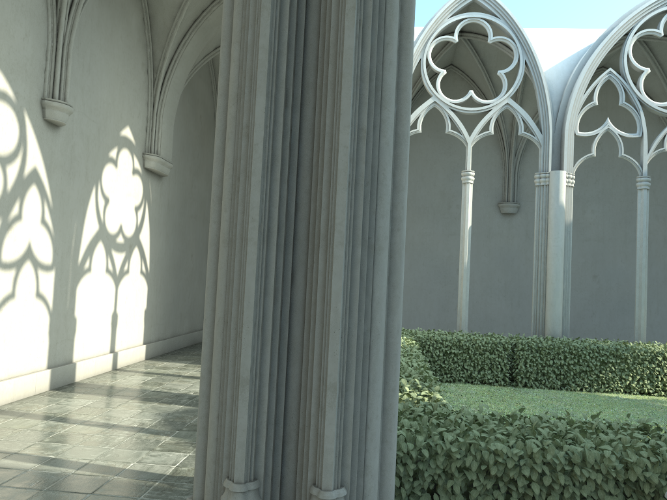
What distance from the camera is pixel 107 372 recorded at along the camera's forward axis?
9.93 meters

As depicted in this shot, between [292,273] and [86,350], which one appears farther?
[86,350]

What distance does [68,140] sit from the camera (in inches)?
338

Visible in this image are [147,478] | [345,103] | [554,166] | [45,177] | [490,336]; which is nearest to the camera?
[345,103]

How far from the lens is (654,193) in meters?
15.1

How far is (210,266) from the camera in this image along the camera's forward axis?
10.0 feet

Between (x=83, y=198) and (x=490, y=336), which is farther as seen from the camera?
(x=490, y=336)

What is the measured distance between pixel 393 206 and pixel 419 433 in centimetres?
137

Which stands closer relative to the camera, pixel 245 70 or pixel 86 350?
pixel 245 70

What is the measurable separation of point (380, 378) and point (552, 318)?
885 cm

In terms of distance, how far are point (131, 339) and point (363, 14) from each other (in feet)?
31.5

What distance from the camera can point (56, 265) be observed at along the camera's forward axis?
27.7ft

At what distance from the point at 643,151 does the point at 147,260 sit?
9.95 metres

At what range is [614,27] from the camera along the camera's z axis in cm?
1143

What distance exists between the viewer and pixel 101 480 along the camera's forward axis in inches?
190

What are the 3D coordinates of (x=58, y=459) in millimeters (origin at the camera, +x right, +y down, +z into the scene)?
(-2524, 1926, 5311)

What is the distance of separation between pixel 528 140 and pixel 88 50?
11092mm

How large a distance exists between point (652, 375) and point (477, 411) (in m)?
4.10

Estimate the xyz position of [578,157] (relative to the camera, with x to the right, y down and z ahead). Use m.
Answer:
(6.48, -2.46, 15.31)

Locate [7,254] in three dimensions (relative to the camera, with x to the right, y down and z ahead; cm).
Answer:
(-414, 6, 733)

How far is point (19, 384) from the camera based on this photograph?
7577mm

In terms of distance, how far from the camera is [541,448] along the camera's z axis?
3340mm

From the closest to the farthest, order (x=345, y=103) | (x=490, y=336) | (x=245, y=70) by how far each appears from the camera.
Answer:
(x=345, y=103) → (x=245, y=70) → (x=490, y=336)
